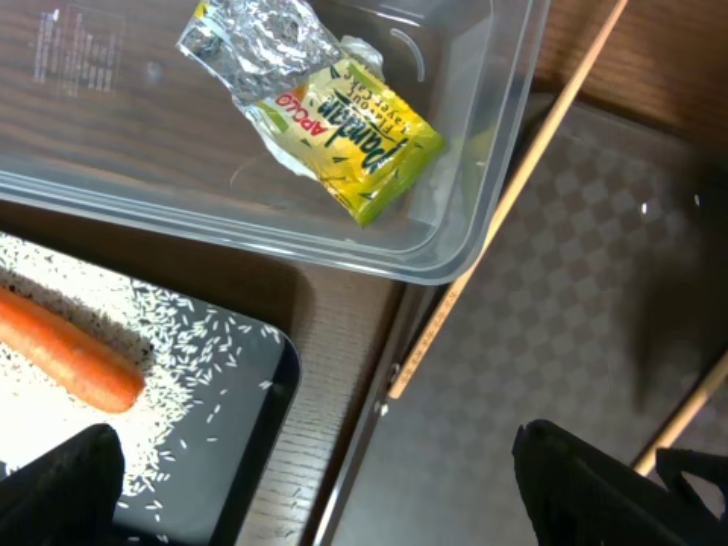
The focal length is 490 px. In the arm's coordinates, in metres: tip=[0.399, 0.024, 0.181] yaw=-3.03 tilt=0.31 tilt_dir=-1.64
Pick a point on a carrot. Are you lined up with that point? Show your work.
Carrot: pixel (76, 358)
Going straight down, the gripper lands at: (300, 281)
Gap right in the image ~ -0.118 m
Gap up in the image ~ -0.036 m
Image right, in the arm's axes = (cos(yaw), sin(yaw)) = (cos(-3.03), sin(-3.03)) = (-0.994, -0.111)
Image up, in the arm's axes = (-sin(yaw), cos(yaw)) = (0.111, -0.994)
Move = gap right * image right + gap up * image up = -0.118 * (-0.994, -0.111) + (-0.036) * (0.111, -0.994) = (0.113, 0.049) m
New position = tip + move = (0.399, 0.024) + (0.113, 0.049) = (0.512, 0.073) m
Distance to move = sqrt(0.113**2 + 0.049**2) = 0.123 m
Lined up (within 0.02 m)? 0.123 >= 0.02, so no
